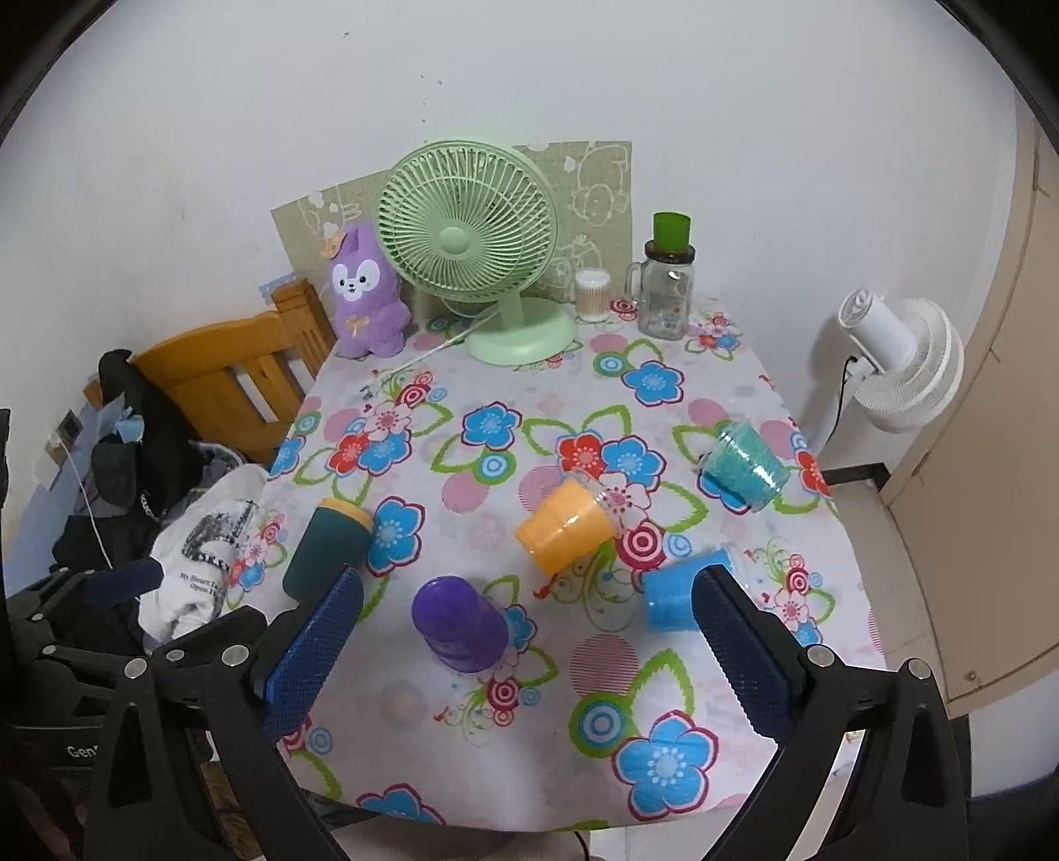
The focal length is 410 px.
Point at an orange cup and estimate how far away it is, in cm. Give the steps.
Location: (570, 525)
Opposite edges: (530, 554), (607, 495)
Size in the image = √((607 - 530)² + (554 - 495)²) = 97 px
True size ≈ 8.2 cm
Depth = focal length · true size / size in the image = 410 · 8.2 / 97 = 34.7 cm
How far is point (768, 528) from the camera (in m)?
0.366
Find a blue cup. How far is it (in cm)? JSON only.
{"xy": [671, 597], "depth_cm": 28.7}
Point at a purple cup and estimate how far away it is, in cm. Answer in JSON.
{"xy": [460, 621], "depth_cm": 27.1}
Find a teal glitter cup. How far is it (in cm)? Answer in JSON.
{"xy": [745, 465], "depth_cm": 35.7}
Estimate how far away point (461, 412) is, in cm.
53.1
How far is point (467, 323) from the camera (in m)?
0.683
